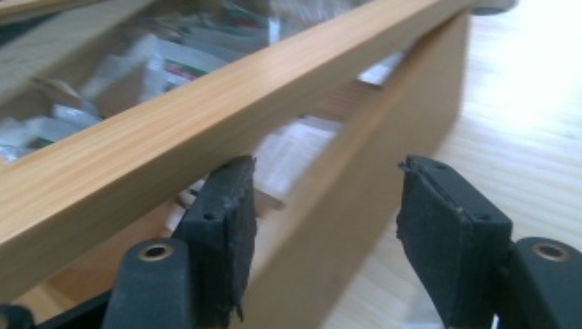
Q1. How far does pixel column 436, row 80 sit from pixel column 490, row 250, in cm? Roughly is fine.
A1. 14 cm

Q2. Which is nearer to us in this shot, pixel column 161, row 287 or pixel column 487, row 25?
A2. Pixel column 161, row 287

Q3. How far off is pixel column 436, row 80 from whoever took this picture, in cm? Roughly is fine.
A3. 19 cm

Q4. How far is pixel column 161, row 287 located from pixel column 487, row 25, in cm? Roughly is fine.
A4. 33 cm

Q5. Distance, pixel column 554, row 174 to pixel column 490, row 41, in cm? Roughly is fine.
A5. 13 cm

Q6. At what distance from the camera does pixel column 269, row 227 appear, in cm? Roughly is fine.
A6. 13 cm

Q7. How far from the camera would you say pixel column 490, row 250 is, in cm? Roughly is fine.
A7. 7 cm

Q8. Is pixel column 490, row 41 more distant from the camera than 48 cm?
A8. Nope

